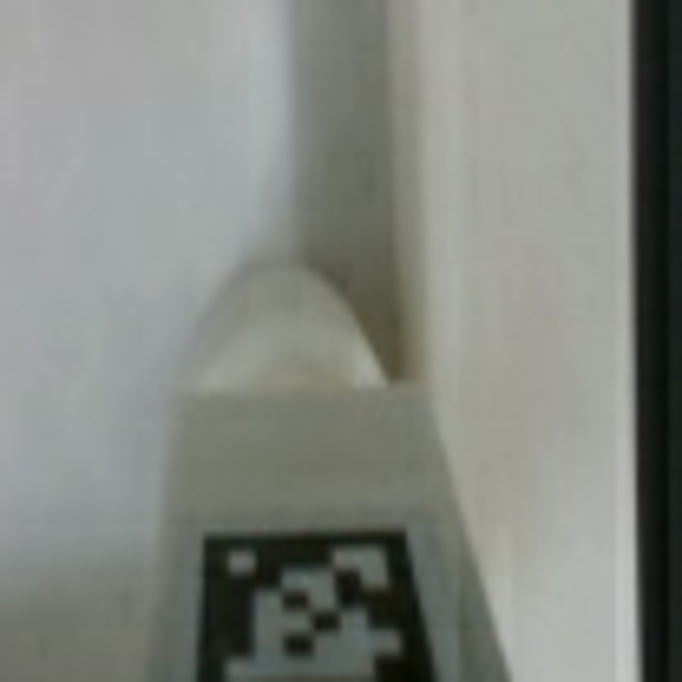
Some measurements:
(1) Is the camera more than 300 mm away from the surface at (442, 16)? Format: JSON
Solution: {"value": false}
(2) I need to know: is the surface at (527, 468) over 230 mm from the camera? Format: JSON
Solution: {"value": false}
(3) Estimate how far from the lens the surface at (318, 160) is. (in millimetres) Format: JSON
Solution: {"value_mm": 158}
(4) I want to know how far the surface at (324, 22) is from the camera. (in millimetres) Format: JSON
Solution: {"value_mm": 156}
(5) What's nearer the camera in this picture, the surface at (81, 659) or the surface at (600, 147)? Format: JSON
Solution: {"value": "surface at (600, 147)"}
